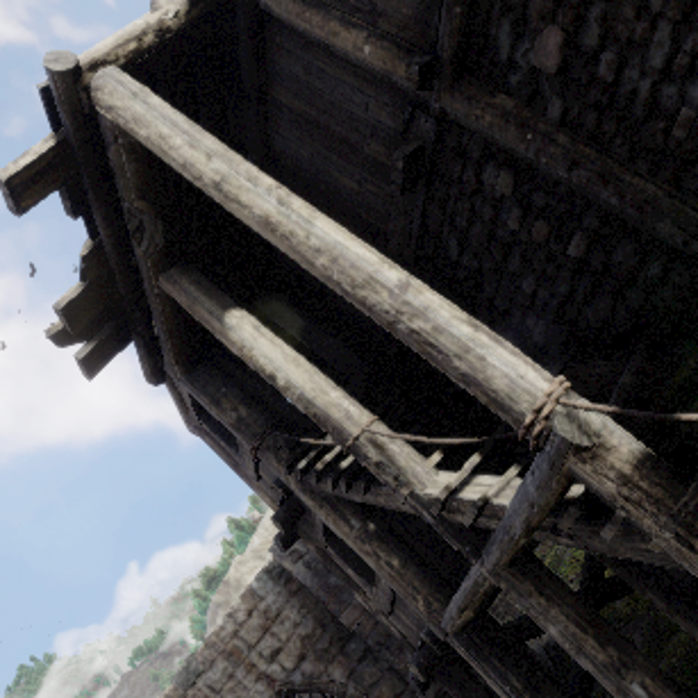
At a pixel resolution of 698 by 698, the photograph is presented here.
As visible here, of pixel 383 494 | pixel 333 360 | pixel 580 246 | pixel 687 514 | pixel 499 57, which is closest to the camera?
pixel 687 514

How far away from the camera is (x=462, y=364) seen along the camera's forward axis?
4.90 meters

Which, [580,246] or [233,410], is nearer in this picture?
[580,246]

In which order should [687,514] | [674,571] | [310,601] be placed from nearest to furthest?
[687,514] < [674,571] < [310,601]

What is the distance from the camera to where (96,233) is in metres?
8.40

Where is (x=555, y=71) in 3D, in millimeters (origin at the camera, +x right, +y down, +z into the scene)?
(1628, -2179, 5601)

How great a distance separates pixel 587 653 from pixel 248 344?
14.4 ft

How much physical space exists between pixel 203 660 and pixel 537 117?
1333 centimetres

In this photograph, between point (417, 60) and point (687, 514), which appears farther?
point (417, 60)

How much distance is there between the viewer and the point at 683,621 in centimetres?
876

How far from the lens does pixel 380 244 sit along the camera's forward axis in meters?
8.68

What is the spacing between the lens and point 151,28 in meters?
7.19

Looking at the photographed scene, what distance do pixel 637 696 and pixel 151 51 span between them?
288 inches

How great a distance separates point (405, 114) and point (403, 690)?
37.3 ft

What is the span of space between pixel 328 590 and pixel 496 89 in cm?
1114

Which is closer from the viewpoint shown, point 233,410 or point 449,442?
point 449,442

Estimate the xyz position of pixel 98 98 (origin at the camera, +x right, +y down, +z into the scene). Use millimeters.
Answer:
(-2264, -2283, 6701)

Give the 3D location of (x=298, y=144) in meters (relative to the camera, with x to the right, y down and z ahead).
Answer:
(-0.59, -2.48, 8.77)

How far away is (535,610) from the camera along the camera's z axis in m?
6.29

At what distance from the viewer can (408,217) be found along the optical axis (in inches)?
316

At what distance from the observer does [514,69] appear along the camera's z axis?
594cm

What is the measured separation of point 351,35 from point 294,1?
0.80 meters

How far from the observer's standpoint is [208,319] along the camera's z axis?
807 cm
